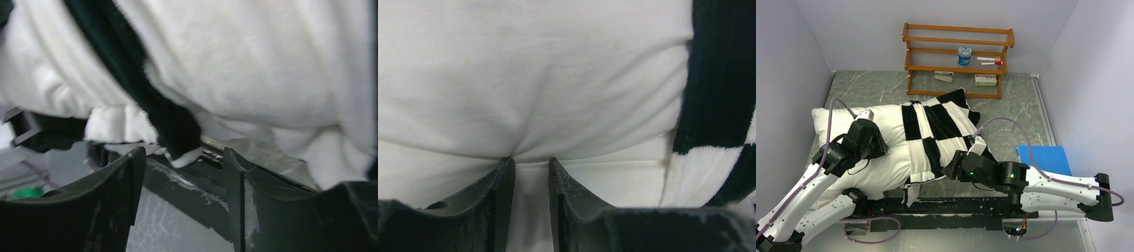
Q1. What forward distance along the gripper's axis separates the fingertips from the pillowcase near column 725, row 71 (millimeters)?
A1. 38 millimeters

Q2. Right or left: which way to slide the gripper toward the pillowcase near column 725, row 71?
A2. right

